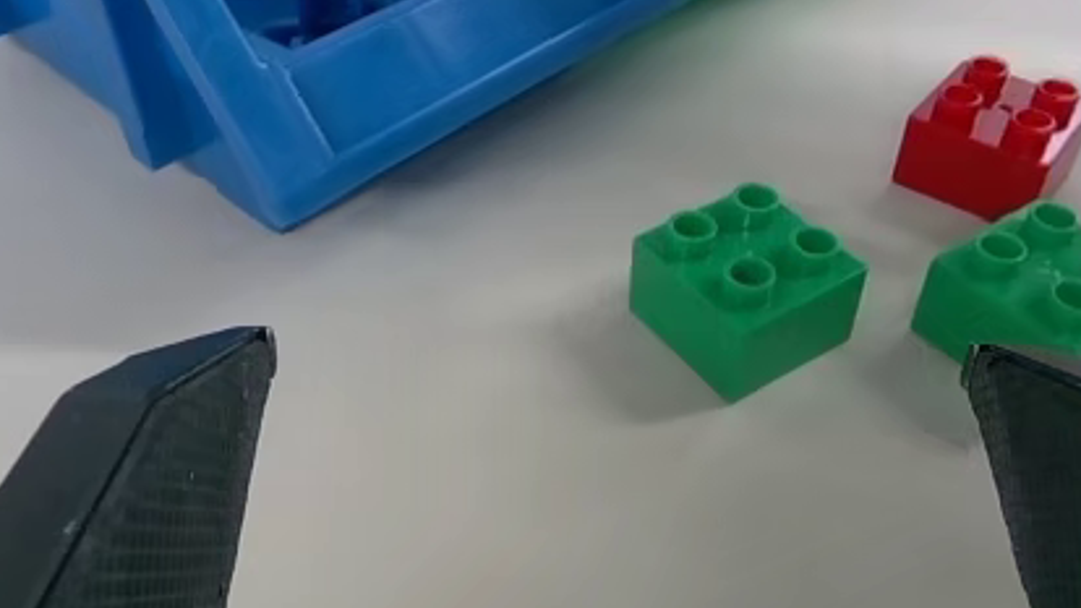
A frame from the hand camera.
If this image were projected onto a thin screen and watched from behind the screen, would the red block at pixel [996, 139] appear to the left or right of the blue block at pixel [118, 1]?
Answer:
left
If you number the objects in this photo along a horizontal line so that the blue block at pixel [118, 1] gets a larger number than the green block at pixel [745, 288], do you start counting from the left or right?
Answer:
right
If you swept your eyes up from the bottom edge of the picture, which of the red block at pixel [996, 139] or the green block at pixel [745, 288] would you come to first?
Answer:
the green block
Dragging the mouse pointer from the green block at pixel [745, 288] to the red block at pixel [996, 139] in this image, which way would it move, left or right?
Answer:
right
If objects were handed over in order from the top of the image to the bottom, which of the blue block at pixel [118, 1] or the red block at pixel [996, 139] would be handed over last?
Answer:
the red block
